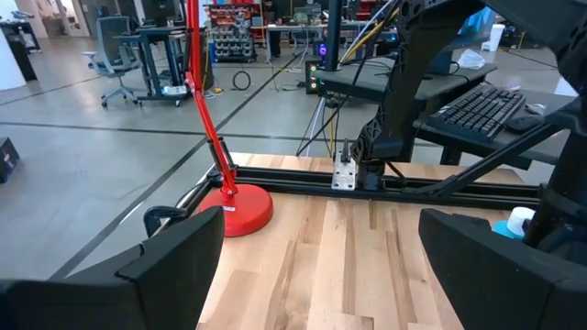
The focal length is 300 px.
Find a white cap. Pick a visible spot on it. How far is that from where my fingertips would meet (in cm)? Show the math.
Where the fingertips would meet: at (323, 219), depth: about 11.0 cm
White cap: at (523, 214), depth: about 32.8 cm
Forward = object depth - fingertip depth = 32.8 - 11.0 = 21.8 cm
Right of the fingertips: about 24.4 cm
Down from the fingertips: about 3.3 cm
Total distance = sqrt(forward^2 + right^2 + down^2) = sqrt(21.8^2 + 24.4^2 + 3.3^2) = 32.9 cm
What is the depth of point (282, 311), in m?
0.415
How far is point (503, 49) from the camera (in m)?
5.118
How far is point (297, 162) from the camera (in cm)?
79.1
